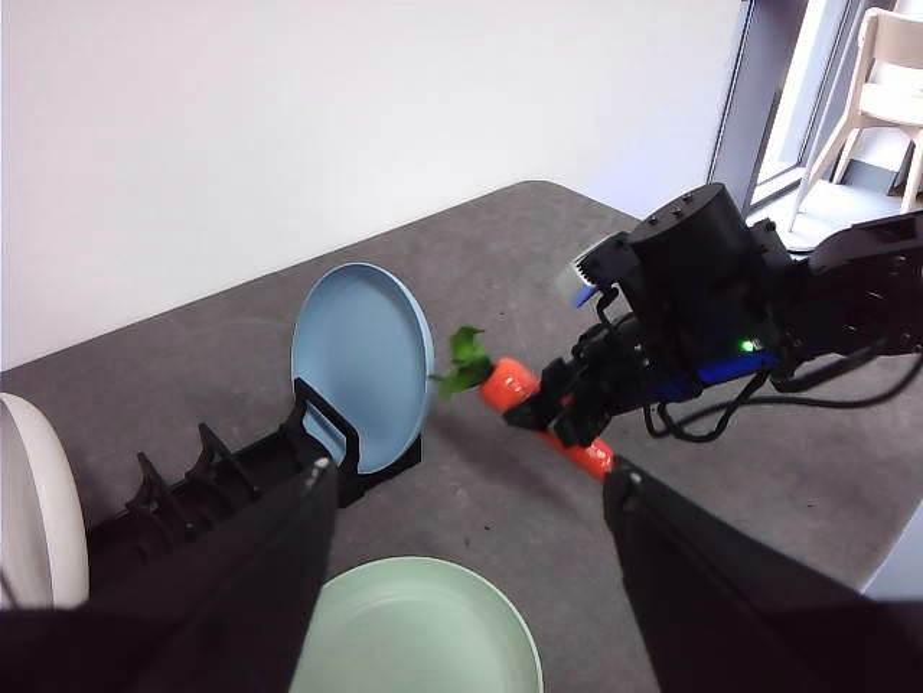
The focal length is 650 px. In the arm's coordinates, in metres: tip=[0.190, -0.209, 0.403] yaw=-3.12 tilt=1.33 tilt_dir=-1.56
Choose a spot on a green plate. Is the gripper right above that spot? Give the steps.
Green plate: at (418, 633)
Where the gripper would land: below the picture
Offset right in the picture ≈ -0.030 m
Offset up in the picture ≈ 0.208 m
Picture right, in the arm's axes = (cos(yaw), sin(yaw)) = (cos(-3.12), sin(-3.12)) = (-1.000, -0.022)
Picture up, in the arm's axes = (-sin(yaw), cos(yaw)) = (0.022, -1.000)
Move = offset right * picture right + offset up * picture up = -0.030 * (-1.000, -0.022) + 0.208 * (0.022, -1.000) = (0.035, -0.207) m
Target = tip + move = (0.190, -0.209) + (0.035, -0.207) = (0.225, -0.416) m
Length of the move = sqrt(0.035^2 + (-0.207)^2) = 0.210 m
Lined up (within 0.02 m)? 0.210 >= 0.02, so no
